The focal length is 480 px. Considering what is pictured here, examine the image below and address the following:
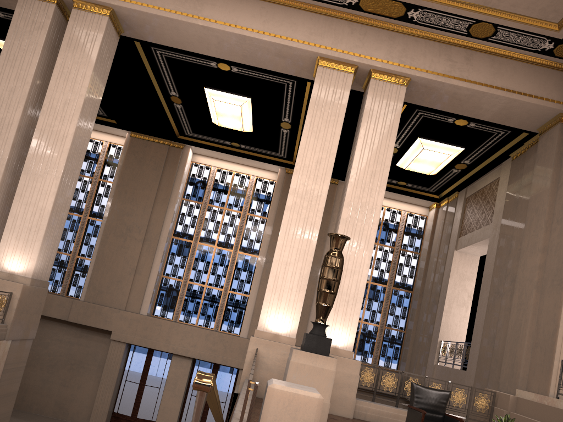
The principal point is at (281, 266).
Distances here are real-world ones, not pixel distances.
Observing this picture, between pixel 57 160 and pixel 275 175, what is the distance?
868 cm

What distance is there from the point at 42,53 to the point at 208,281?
848 cm

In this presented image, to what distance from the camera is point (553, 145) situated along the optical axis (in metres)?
9.27

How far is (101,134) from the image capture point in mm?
16393

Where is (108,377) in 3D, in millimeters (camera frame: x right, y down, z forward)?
(-5205, 3332, 14580)

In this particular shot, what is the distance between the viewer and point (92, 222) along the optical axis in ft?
52.7

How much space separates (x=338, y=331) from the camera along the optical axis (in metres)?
8.59

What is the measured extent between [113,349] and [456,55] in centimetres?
1198

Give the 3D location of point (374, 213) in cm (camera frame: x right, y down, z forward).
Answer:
(171, -97, 889)

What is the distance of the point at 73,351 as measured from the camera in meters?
15.2

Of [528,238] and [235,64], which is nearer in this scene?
[528,238]

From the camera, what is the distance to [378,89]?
9.18 metres

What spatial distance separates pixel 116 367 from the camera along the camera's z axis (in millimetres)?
14611

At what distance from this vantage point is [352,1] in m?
8.79

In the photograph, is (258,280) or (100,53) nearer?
(100,53)

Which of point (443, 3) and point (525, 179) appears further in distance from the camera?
point (525, 179)

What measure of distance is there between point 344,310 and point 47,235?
551 cm

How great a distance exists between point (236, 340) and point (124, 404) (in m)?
4.01

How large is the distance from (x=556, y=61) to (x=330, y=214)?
781 centimetres

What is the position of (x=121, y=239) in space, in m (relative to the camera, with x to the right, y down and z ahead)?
(-5.08, -0.85, 15.35)

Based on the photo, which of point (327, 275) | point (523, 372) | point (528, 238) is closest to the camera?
point (327, 275)

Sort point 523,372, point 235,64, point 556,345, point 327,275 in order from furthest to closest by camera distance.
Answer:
1. point 235,64
2. point 523,372
3. point 556,345
4. point 327,275

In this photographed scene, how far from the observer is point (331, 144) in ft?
29.6
